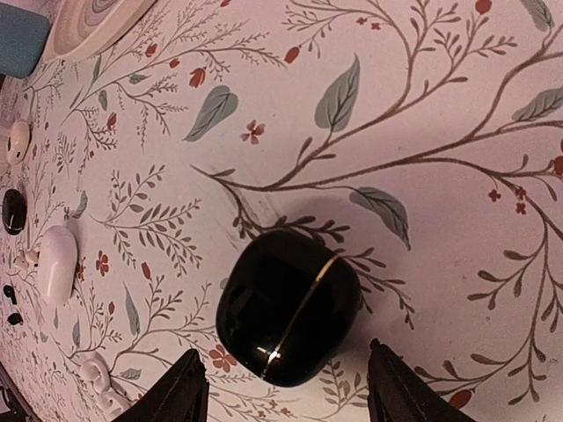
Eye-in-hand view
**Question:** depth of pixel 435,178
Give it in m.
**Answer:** 0.091

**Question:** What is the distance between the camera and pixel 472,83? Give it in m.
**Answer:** 0.085

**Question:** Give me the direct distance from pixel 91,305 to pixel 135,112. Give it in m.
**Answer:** 0.135

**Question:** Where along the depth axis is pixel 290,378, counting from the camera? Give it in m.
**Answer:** 0.089

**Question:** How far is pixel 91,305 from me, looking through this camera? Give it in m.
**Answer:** 0.175

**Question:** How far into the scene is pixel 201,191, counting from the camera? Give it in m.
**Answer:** 0.133

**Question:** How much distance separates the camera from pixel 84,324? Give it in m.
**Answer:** 0.181

